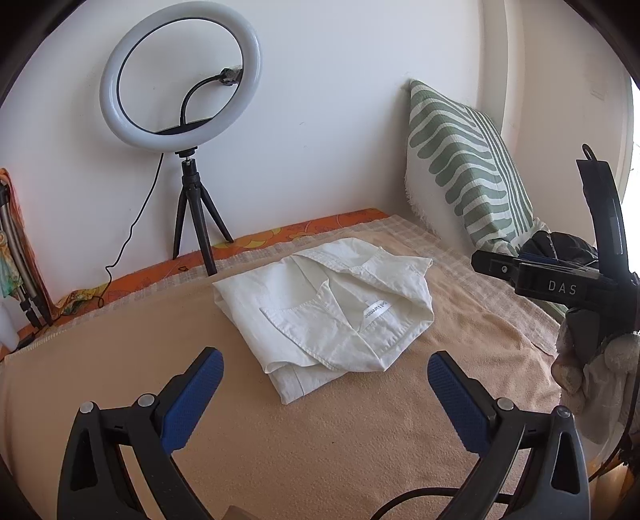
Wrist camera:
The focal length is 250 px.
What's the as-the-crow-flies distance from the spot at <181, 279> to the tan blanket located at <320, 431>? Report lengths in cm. About 33.4 centimeters.
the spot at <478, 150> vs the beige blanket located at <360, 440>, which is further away The spot at <478, 150>.
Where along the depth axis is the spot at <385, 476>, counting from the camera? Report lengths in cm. About 16.8 centimeters.
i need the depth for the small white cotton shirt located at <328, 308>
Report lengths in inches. About 11.1 inches.
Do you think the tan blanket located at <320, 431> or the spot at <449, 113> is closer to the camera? The tan blanket located at <320, 431>.
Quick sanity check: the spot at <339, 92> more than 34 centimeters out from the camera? Yes.
